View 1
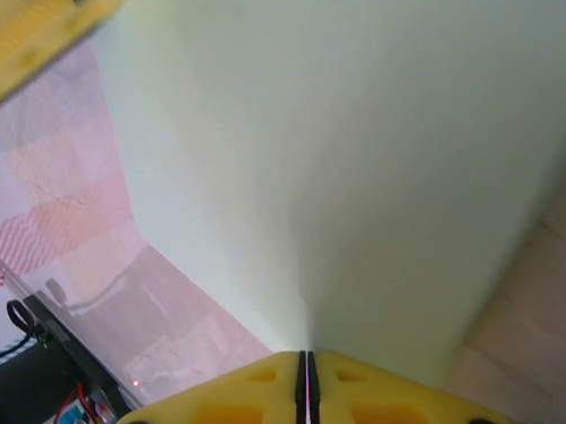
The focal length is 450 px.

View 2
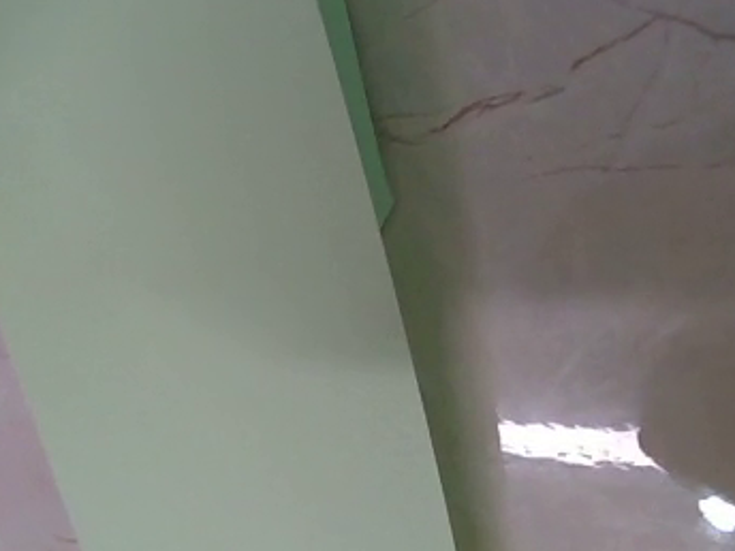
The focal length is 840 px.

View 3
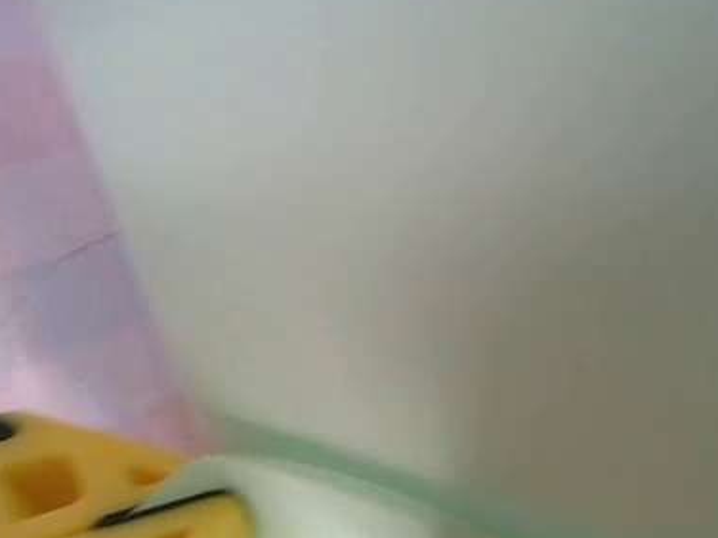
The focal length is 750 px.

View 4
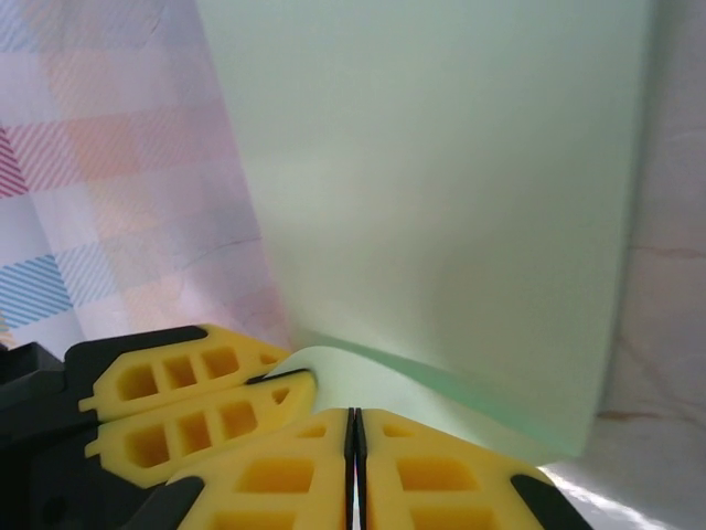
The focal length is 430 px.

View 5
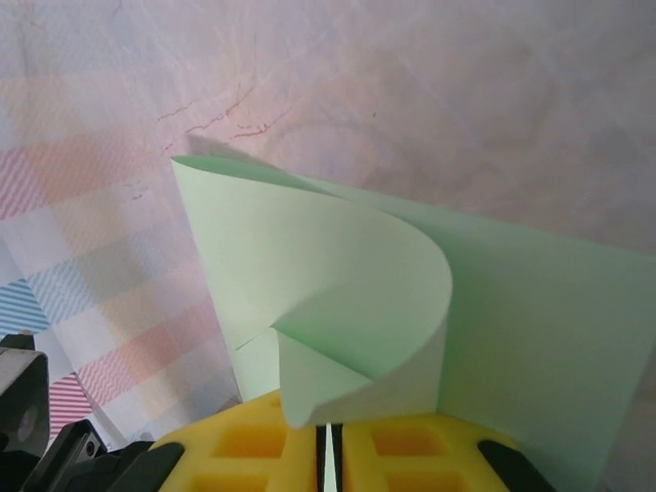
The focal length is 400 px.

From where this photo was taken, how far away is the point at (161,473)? Depth: 0.056 m.
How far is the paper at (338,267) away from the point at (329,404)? approx 0.025 m
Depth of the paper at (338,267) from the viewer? 0.078 m.
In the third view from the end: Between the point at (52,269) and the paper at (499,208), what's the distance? Just about 0.118 m.
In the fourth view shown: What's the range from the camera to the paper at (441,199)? Maybe 0.087 m.
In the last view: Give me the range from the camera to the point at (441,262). It's roughly 0.061 m from the lens.
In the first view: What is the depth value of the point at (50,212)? The point at (50,212) sits about 0.219 m away.
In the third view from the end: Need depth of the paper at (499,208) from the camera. Roughly 0.066 m.
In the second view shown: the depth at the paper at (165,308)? About 0.144 m.
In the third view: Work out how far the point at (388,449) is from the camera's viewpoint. Its depth is about 0.091 m.
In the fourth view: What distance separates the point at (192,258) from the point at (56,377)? approx 0.090 m
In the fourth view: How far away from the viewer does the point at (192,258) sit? 0.198 m or so.
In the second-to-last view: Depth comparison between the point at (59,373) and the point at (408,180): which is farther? Probably the point at (59,373).
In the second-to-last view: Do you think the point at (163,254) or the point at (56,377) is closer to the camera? The point at (56,377) is nearer.
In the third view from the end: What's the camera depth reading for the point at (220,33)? Close to 0.088 m.
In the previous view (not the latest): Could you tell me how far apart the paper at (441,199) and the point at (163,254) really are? Around 0.182 m.
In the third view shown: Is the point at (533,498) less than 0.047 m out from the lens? No.
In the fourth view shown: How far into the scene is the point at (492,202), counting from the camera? Around 0.079 m.
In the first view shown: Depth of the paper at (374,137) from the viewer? Roughly 0.056 m.
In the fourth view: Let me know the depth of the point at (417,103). It's roughly 0.083 m from the lens.
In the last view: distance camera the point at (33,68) Somewhere near 0.149 m.
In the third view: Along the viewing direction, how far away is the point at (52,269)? I'd estimate 0.158 m.
